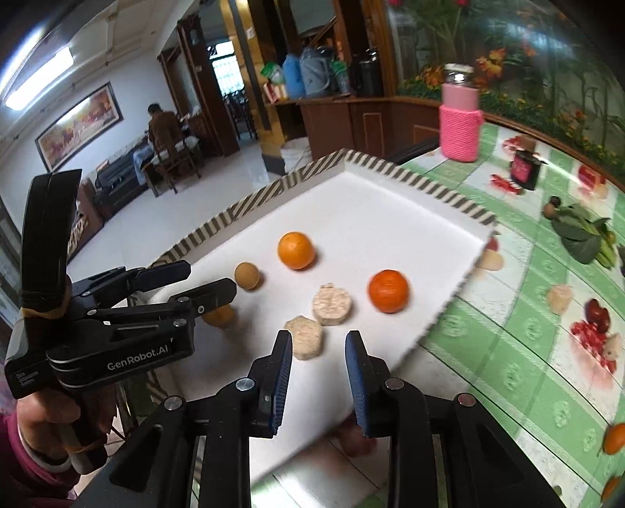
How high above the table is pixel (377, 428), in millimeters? It's 84 millimeters up.
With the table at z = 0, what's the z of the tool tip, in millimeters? The tips are 45 millimeters up.
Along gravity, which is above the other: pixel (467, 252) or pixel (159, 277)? It's pixel (159, 277).
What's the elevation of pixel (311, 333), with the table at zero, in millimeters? Its height is 18 millimeters.
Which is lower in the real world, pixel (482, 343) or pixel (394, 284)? Pixel (482, 343) is lower.
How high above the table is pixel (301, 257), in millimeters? Its height is 24 millimeters.
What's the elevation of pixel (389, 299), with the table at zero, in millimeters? It's 22 millimeters up.
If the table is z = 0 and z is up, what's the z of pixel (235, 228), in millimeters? Its height is 21 millimeters.
